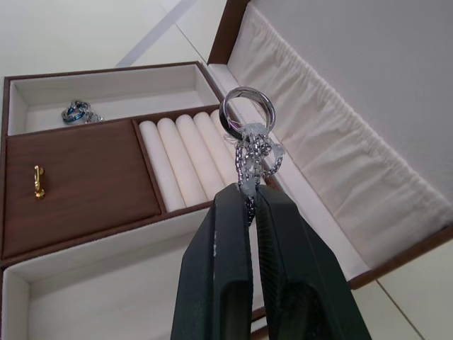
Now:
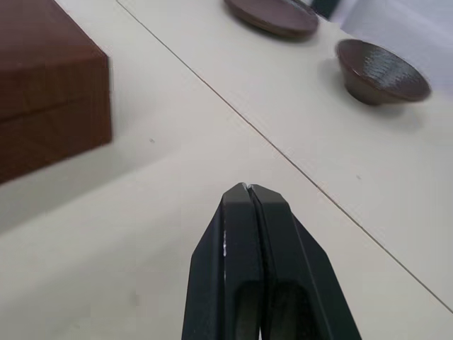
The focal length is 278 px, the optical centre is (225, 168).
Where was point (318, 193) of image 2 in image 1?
out of view
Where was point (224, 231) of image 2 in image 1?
on the gripper
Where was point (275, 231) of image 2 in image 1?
on the gripper
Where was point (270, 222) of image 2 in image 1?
on the gripper
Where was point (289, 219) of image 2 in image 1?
on the gripper
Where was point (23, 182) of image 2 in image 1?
out of view
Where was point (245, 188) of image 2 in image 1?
on the gripper
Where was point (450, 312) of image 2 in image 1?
out of view
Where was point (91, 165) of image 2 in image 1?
out of view
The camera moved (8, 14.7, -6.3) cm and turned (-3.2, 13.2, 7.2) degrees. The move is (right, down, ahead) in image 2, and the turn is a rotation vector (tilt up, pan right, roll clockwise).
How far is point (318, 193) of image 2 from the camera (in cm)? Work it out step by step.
In image 1: out of view, so can't triangulate
Depth ≈ 26.1 cm
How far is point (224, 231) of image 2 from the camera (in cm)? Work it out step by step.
In image 1: it moves with the camera, so can't triangulate
Depth ≈ 6.5 cm
